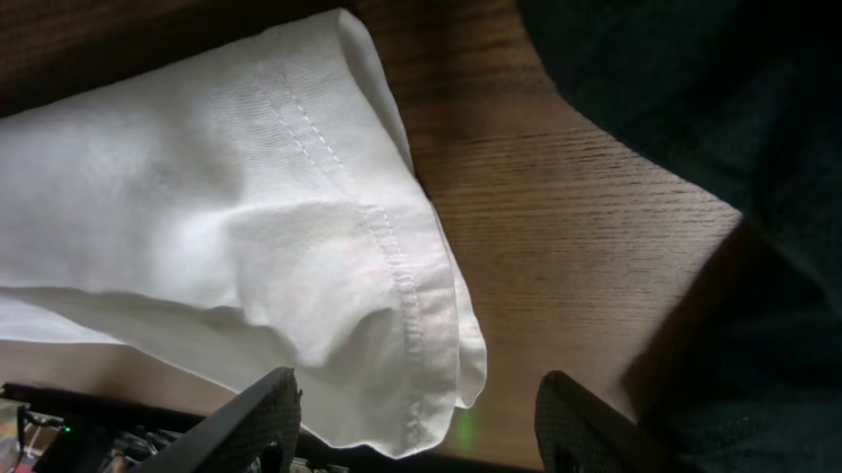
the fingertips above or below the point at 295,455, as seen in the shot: Above.
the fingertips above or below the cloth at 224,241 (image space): Below.
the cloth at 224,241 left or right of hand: Left.
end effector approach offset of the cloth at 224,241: 57 mm.
